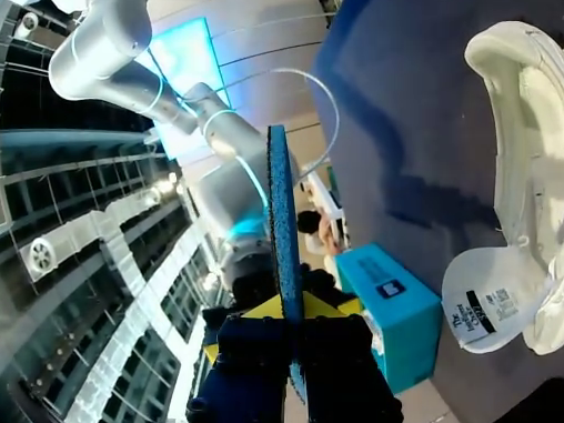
<question>The insole near column 284, row 232 and pixel column 212, row 290: how much farther off is the second one?
A: 689 cm
B: 1229 cm
C: 2192 cm</question>
<answer>A</answer>
